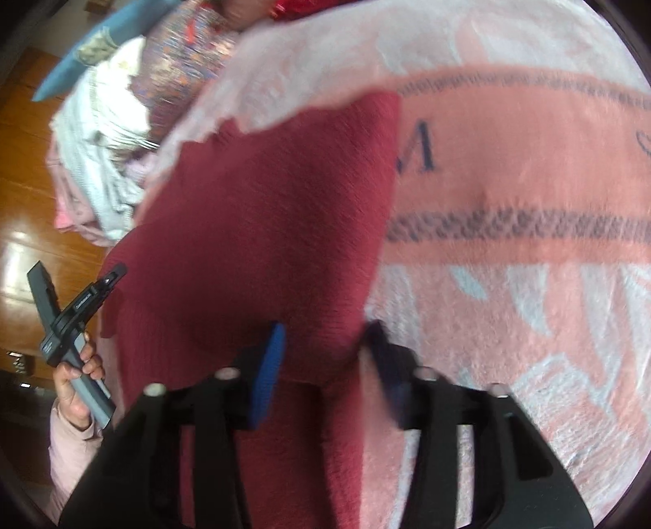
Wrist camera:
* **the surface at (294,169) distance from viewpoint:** 14.5 centimeters
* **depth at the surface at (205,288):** 17.8 centimeters
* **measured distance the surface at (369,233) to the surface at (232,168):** 14.3 centimeters
